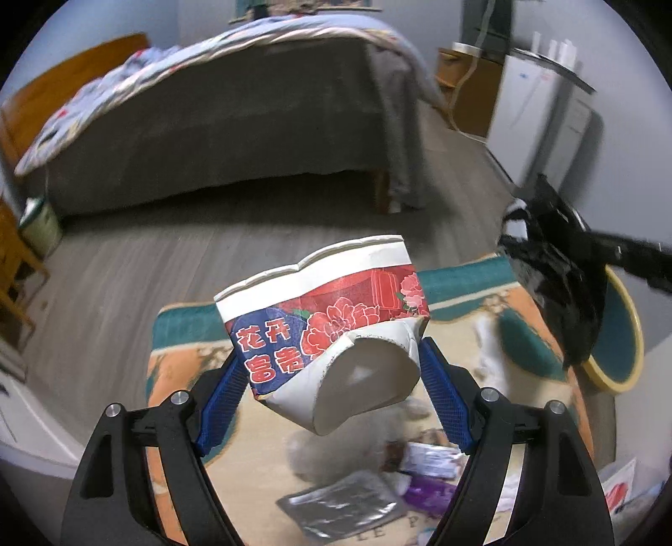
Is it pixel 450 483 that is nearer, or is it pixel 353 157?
pixel 450 483

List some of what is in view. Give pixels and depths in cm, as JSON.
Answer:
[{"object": "rug", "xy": [462, 273], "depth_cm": 29.7}]

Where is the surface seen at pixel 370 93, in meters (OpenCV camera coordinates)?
(0.073, -0.395, 0.448)

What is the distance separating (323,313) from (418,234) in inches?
24.70

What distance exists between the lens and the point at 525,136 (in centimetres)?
67.0

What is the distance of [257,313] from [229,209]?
743mm

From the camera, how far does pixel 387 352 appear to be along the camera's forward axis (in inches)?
3.60

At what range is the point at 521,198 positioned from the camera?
82.0 cm

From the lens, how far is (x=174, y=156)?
1.890 ft

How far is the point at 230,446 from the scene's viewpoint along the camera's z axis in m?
0.20

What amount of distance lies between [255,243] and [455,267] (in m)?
0.52

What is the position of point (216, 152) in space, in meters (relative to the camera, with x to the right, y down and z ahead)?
(-0.315, -0.330, 0.574)

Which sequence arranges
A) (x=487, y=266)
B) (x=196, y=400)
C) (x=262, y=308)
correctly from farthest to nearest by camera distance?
(x=487, y=266), (x=262, y=308), (x=196, y=400)

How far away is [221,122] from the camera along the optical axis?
1.671 ft

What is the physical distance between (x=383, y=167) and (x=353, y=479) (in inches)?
24.29

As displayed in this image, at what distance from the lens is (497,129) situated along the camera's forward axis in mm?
854

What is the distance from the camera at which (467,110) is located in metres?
1.08

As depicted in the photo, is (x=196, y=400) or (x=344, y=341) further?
(x=344, y=341)
